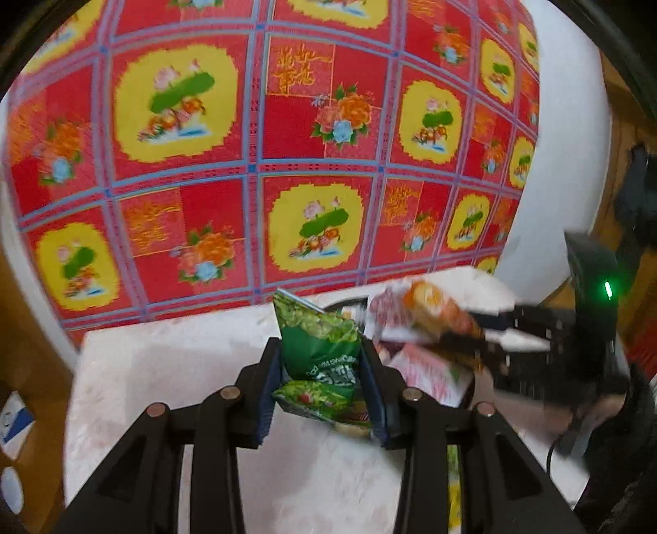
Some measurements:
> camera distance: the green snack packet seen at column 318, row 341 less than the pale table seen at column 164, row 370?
yes
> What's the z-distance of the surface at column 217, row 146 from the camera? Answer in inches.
7.6 inches
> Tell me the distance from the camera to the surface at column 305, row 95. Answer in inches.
7.5 inches
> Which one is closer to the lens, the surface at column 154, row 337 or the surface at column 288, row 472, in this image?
the surface at column 288, row 472
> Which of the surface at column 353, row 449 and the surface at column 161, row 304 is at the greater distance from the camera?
the surface at column 161, row 304
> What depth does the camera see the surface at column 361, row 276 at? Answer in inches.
14.0 inches
